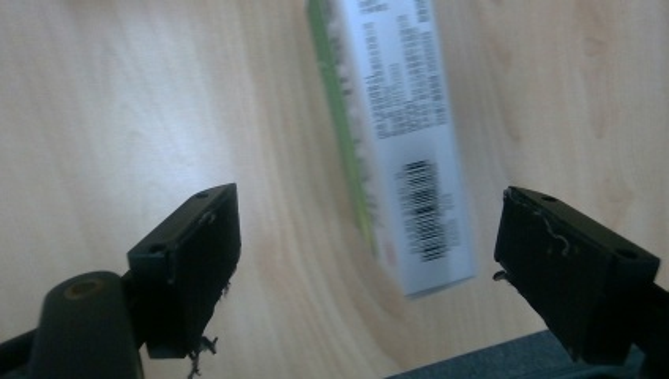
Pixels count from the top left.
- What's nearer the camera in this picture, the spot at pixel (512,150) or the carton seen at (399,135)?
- That would be the carton seen at (399,135).
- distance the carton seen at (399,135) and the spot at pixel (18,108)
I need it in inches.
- roughly 8.0 inches
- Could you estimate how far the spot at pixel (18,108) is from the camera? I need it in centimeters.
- It's roughly 18.2 centimeters from the lens.
